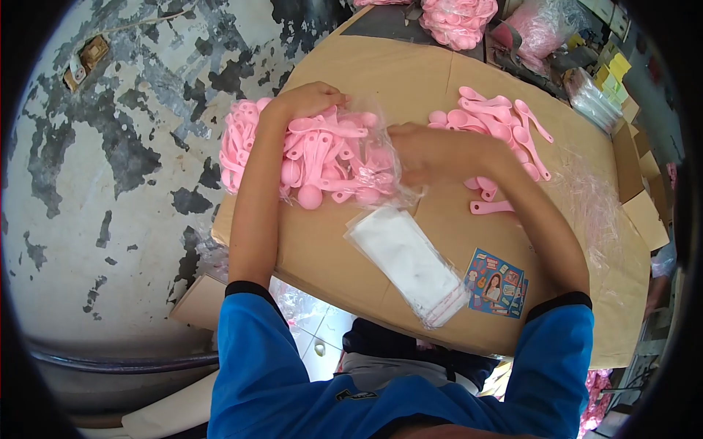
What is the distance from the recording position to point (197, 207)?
822 mm

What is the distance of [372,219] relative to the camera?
0.32 m

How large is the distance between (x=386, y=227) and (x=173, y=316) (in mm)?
1145

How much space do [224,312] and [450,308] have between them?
0.945 feet

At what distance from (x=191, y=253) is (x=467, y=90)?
1.16 meters

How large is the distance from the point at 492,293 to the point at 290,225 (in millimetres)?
314

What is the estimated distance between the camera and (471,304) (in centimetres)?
25.4

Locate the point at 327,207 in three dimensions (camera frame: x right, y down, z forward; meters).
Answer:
(-0.029, -0.012, 0.337)

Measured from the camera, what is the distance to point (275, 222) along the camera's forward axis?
0.998 feet

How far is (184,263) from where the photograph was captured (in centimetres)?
81.9

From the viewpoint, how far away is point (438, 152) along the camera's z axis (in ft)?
0.69

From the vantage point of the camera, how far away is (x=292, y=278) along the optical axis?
318 millimetres

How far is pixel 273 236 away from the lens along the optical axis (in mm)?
300

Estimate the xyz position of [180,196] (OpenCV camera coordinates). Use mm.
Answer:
(-660, -78, 714)

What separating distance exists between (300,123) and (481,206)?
0.956 feet

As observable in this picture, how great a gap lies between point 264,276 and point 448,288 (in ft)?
0.82

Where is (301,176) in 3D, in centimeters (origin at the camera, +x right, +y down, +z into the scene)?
(-6.7, -5.9, 32.4)

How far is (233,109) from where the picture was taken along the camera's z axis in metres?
0.38
